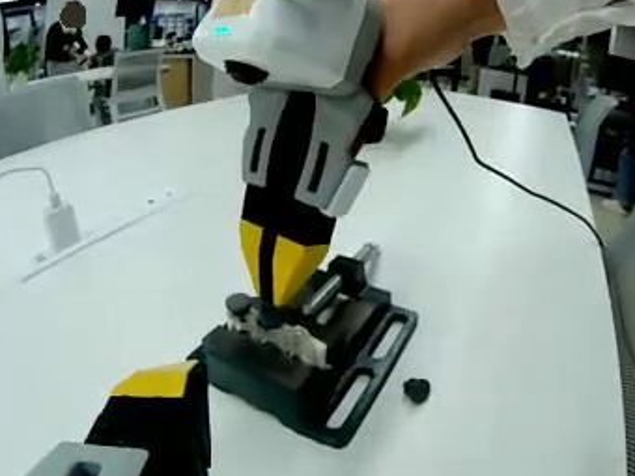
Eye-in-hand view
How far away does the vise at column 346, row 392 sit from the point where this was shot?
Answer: It's roughly 0.268 m from the lens.
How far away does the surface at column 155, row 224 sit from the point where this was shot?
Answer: It's roughly 0.495 m from the lens.
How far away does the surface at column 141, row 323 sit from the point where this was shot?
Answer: It's roughly 0.329 m from the lens.
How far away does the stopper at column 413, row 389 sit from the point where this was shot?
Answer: It's roughly 0.258 m from the lens.
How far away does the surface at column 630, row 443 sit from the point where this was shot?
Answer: It's roughly 0.188 m from the lens.
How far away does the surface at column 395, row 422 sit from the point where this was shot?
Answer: It's roughly 0.244 m from the lens.
